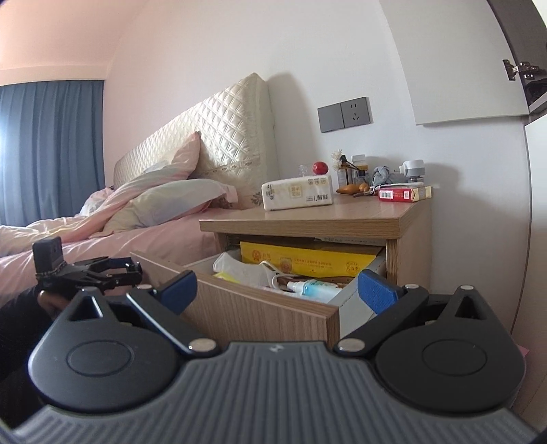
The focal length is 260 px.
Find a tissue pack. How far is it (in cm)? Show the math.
Pixel: (296, 194)
Edges: (262, 197), (332, 188)
Size in the image = √((332 − 262)² + (197 − 188)²) = 71 px
Physical size ≈ 14.1 cm
Distance = focal length × physical size ÷ size in the image = 260 × 14.1 ÷ 71 = 51.6 cm
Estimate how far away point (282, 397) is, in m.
0.040
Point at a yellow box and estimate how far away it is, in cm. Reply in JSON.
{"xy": [308, 261], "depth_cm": 43.0}
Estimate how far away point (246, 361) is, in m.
0.051
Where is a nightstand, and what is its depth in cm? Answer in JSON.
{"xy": [308, 224], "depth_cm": 34.9}
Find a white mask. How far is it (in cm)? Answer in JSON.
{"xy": [246, 270], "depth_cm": 44.9}
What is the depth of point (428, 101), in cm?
56.0
